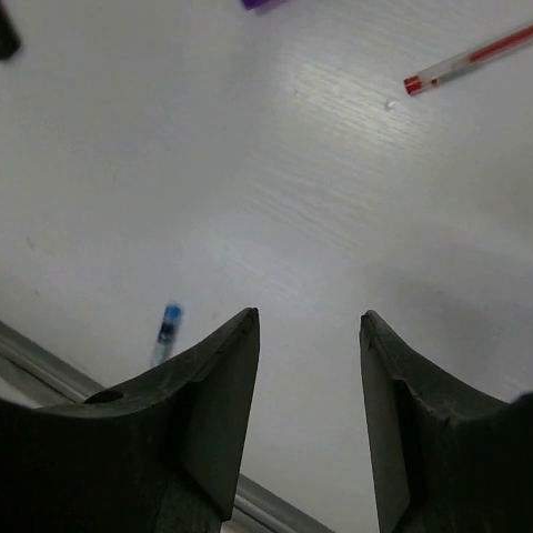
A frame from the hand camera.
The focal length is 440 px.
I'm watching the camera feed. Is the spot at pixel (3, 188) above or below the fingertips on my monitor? above
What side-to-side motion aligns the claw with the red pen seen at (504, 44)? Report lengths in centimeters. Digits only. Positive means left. -9.3
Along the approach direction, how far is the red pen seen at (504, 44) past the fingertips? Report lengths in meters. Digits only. 0.137
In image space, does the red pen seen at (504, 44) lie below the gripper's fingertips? no
